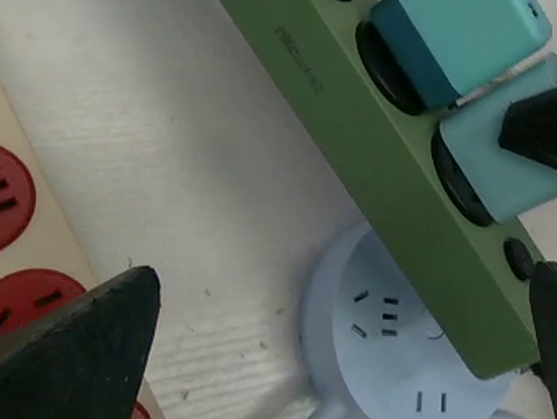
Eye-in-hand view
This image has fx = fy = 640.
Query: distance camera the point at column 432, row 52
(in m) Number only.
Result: 0.193
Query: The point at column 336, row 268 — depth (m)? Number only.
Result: 0.262
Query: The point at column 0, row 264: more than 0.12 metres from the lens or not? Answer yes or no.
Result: yes
